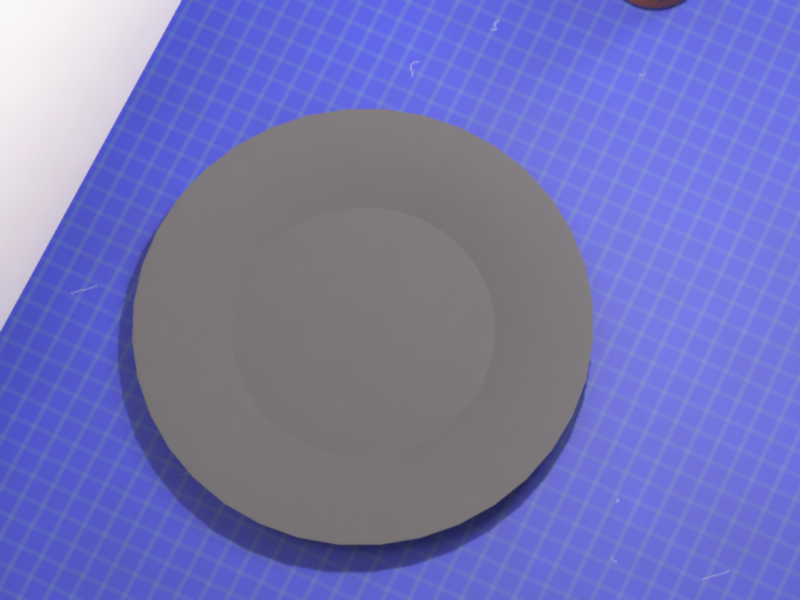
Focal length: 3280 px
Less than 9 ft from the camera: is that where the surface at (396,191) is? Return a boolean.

true

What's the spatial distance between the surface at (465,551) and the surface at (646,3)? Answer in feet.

1 ft

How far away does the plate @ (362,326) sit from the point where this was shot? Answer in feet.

5 ft

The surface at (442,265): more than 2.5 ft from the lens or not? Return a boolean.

true

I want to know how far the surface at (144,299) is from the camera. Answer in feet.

5 ft

